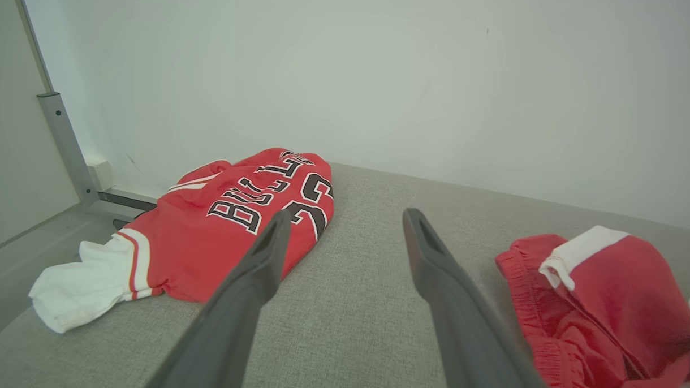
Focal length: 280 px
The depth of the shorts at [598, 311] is 0.176 metres.
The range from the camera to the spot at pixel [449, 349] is 0.066 metres.
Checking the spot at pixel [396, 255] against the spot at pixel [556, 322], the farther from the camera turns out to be the spot at pixel [396, 255].
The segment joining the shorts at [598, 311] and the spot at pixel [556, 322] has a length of 0.026 metres.
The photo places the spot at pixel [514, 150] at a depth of 0.560 metres.
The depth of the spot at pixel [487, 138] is 0.559 metres.
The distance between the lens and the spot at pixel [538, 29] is 0.466 metres.
